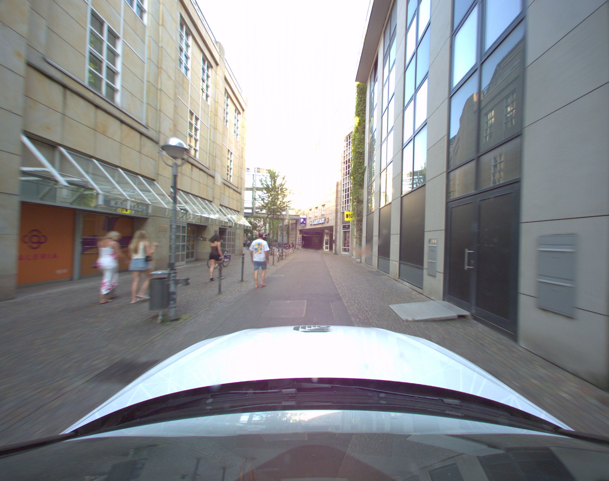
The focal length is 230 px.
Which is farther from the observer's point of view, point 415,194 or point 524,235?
point 415,194

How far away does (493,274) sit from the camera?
12.6 feet

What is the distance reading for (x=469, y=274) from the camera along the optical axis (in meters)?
4.47

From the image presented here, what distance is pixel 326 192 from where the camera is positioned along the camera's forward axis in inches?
1117

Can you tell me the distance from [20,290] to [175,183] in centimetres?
478

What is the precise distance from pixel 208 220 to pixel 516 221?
15.1 metres

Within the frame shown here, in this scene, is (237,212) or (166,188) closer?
(166,188)

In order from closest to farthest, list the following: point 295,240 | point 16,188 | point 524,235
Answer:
point 524,235
point 16,188
point 295,240

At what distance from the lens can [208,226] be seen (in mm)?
14946

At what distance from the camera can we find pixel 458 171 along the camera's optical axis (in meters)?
5.26

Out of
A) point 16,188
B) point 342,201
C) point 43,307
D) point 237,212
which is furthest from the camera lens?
point 342,201

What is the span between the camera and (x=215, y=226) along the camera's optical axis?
15.2 meters

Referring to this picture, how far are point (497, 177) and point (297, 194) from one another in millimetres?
32790

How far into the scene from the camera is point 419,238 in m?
6.73

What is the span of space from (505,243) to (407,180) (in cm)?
472

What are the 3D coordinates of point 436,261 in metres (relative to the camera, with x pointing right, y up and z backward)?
(3.17, -0.55, -5.67)

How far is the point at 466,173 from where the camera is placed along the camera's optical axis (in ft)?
17.1

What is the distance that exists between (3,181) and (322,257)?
57.8 ft

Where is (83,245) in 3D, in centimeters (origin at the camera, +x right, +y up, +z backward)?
(-763, -22, -771)

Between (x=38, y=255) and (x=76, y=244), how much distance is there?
101 cm

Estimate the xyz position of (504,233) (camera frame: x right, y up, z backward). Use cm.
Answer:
(314, 10, -366)

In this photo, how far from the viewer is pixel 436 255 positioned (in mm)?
5595

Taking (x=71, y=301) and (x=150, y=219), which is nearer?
(x=71, y=301)
